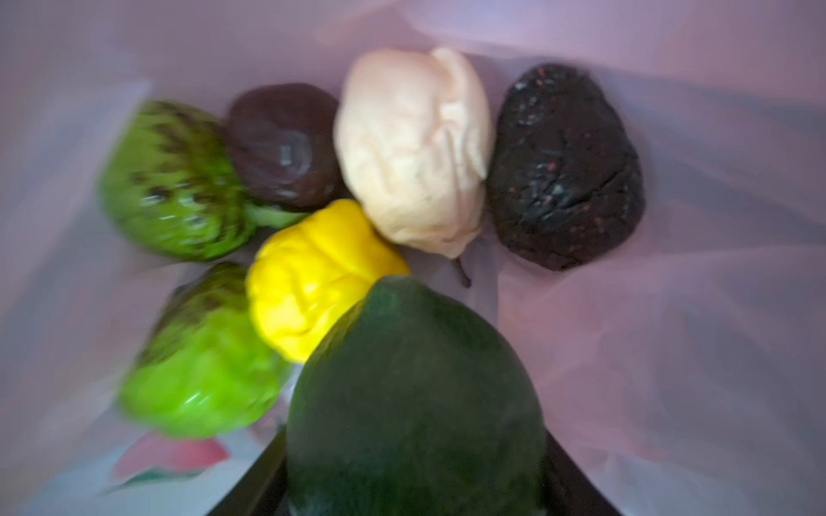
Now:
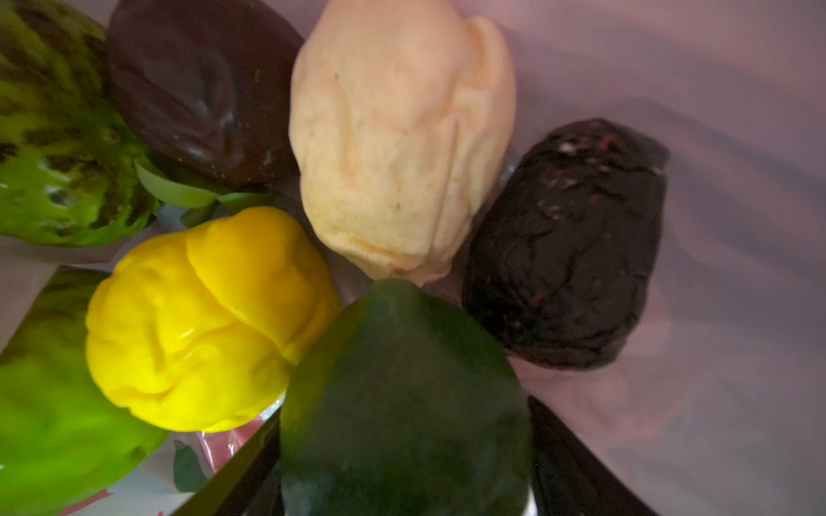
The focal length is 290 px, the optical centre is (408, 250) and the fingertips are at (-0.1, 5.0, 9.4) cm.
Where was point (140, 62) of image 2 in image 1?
[248, 145]
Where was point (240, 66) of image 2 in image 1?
[309, 135]
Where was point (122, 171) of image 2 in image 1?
[228, 202]
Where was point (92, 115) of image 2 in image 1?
[211, 168]
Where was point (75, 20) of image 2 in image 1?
[199, 114]
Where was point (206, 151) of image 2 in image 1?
[292, 191]
